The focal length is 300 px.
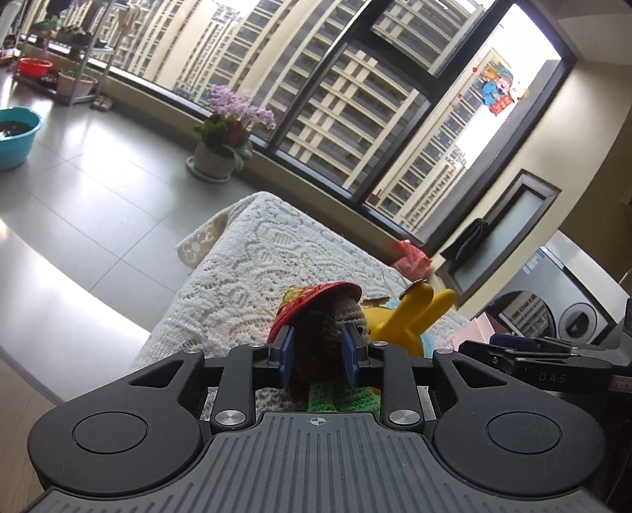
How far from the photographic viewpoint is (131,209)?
1021mm

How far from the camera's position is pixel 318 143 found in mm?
1849

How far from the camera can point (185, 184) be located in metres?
1.397

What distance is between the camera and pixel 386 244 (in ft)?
6.757

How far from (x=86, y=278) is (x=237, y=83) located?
5.152 ft

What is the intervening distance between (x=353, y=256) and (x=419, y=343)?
19.6 cm

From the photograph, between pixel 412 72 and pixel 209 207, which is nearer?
pixel 209 207

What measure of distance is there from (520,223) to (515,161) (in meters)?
0.566

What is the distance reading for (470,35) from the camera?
1.324m

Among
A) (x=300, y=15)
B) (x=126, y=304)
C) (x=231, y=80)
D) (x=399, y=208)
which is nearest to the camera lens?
(x=126, y=304)

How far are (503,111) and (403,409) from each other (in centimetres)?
234.8

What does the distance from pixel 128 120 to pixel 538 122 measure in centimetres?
289.6

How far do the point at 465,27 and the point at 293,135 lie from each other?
1437mm

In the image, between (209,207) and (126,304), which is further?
(209,207)

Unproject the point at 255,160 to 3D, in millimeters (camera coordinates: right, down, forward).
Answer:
(-395, -636, 1800)

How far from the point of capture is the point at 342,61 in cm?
154.4

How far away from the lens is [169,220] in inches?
44.05

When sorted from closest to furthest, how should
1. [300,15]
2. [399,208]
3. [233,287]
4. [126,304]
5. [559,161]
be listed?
[233,287], [126,304], [559,161], [300,15], [399,208]

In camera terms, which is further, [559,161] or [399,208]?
[399,208]

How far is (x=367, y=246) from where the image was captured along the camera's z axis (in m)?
2.069

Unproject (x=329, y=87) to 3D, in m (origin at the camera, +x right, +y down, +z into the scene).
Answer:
(0.079, -1.085, 1.640)

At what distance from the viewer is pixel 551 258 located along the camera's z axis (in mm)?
1094

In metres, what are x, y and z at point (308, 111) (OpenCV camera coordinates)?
(-0.056, -0.950, 1.728)
